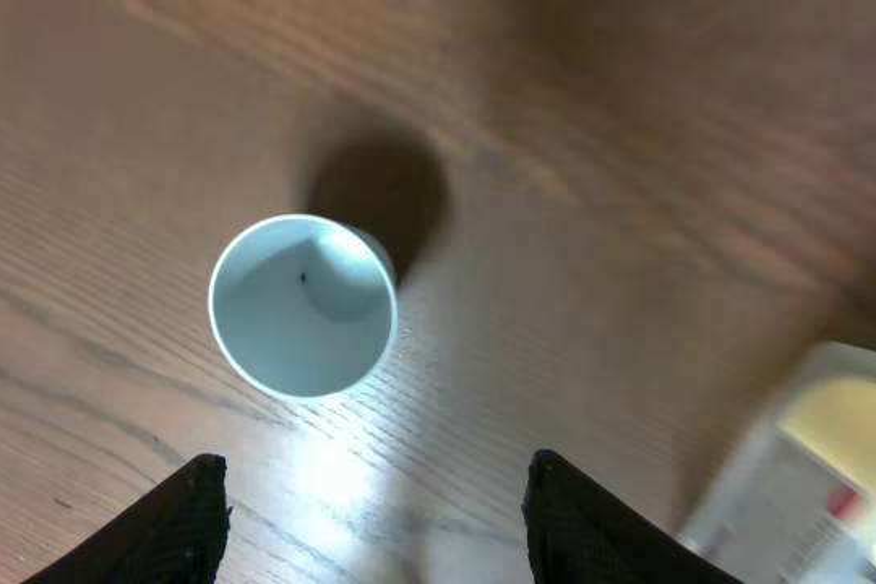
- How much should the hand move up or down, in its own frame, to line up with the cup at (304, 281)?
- Down 52 millimetres.
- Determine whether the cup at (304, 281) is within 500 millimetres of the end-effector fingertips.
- Yes.
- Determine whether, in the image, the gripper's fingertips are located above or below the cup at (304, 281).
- Below.
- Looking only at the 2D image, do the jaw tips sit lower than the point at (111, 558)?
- No.
